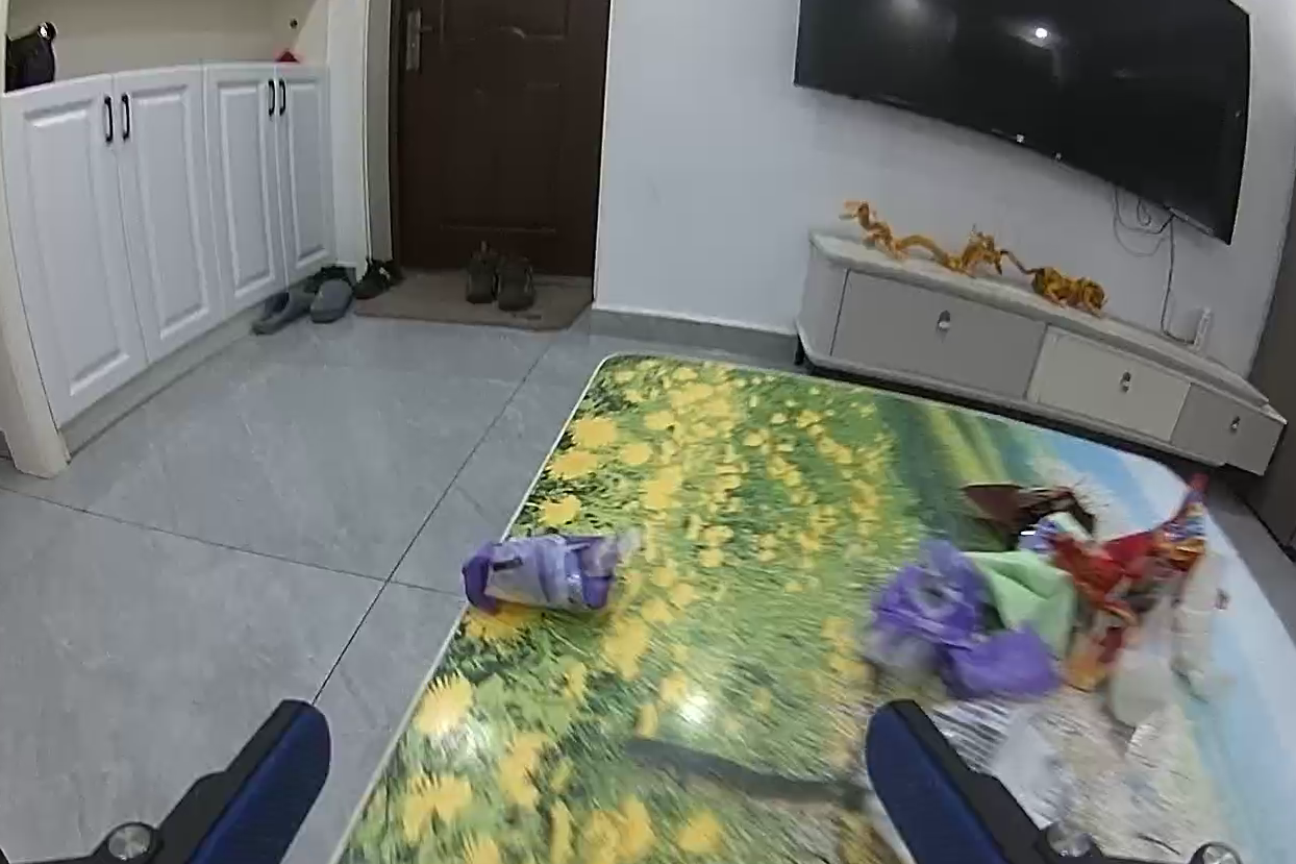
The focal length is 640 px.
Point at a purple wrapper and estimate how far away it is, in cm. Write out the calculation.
Pixel: (547, 569)
Edge pixels: (463, 574), (617, 574)
Size in pixels = 617 - 463 = 154 px
Real size: about 6.7 cm
Depth = focal length * real size / size in pixels = 640 * 6.7 / 154 = 27.8 cm
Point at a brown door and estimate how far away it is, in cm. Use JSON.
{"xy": [505, 43], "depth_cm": 191.0}
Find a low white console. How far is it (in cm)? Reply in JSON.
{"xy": [1026, 335], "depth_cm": 135.4}
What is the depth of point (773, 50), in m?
1.329
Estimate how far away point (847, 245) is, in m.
1.462
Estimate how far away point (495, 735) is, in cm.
22.8
